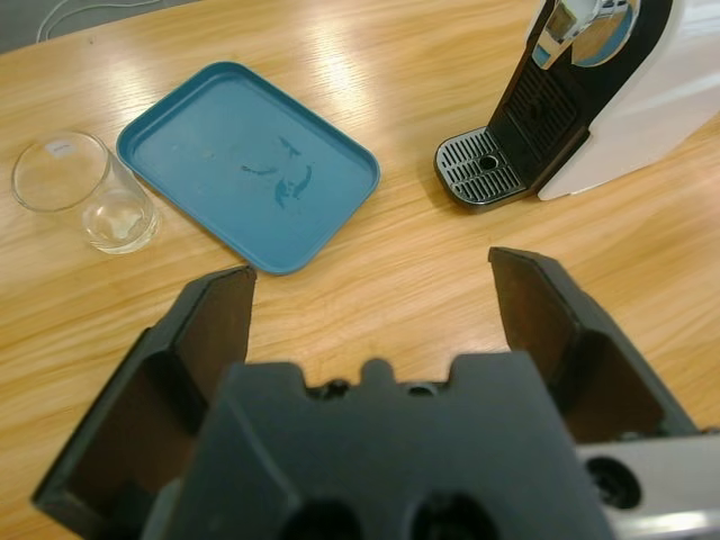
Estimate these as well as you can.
The point at column 402, row 99 sits 0.391 metres from the camera.
The range from the camera to the point at column 151, row 363 is 0.071 metres.
Comparing how far the point at column 35, row 330 and the point at column 396, row 104 are from the camera, the farther is the point at column 396, row 104.
Between the point at column 420, row 316 and the point at column 668, row 216, the one more in the foreground is the point at column 420, row 316.
The distance between the lens and the point at column 241, row 96 is 0.373 metres.
Measured point to point, the point at column 241, row 96 and the point at column 668, row 216 are 0.500 metres apart.
